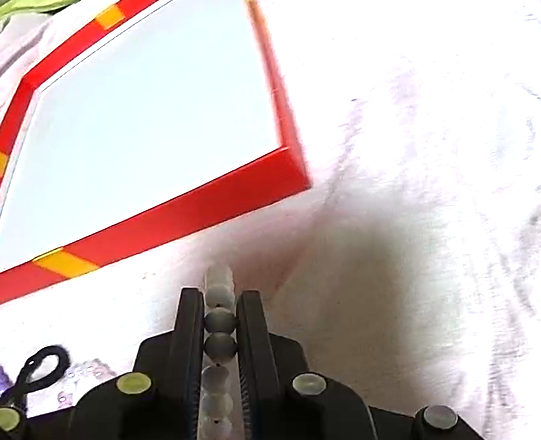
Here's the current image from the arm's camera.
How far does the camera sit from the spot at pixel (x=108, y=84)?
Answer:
I'd estimate 317 mm.
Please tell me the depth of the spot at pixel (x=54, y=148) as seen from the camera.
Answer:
Depth: 311 mm.
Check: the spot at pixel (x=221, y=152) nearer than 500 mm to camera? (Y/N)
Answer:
Y
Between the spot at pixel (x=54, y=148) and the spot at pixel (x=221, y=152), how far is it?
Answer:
I'd say 174 mm.
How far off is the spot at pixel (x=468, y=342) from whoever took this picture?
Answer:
Estimated at 131 mm.
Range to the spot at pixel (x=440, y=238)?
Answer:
Close to 153 mm.
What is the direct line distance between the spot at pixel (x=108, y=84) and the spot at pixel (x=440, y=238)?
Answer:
approx 280 mm
